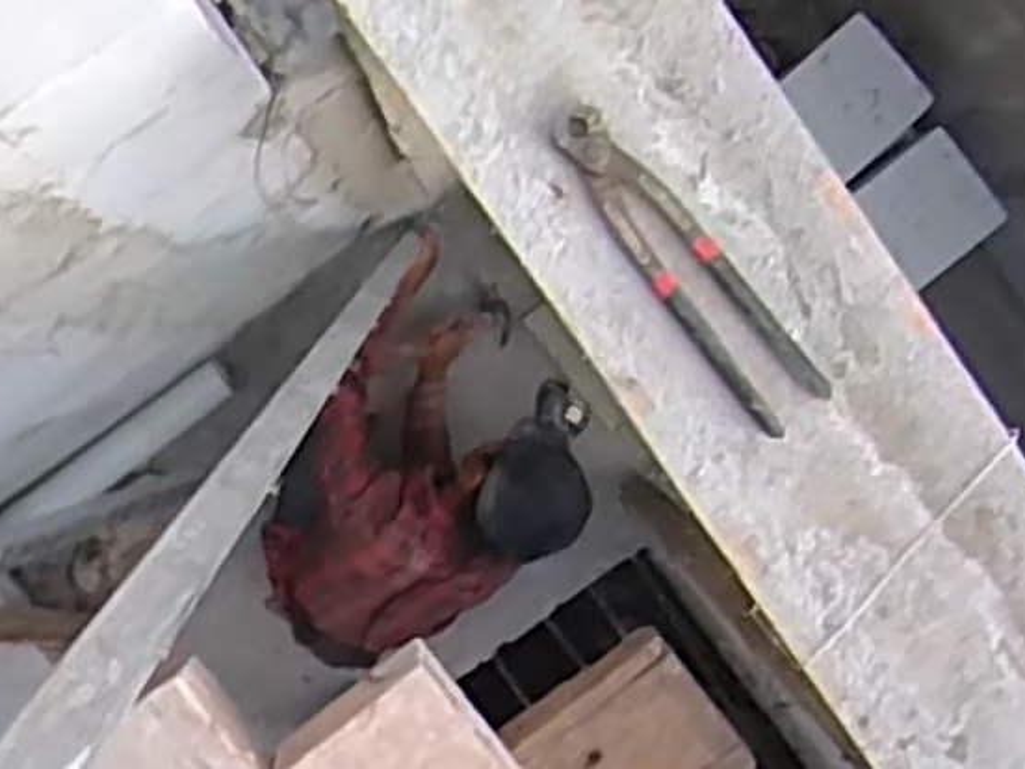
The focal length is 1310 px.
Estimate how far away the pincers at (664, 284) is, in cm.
75.8
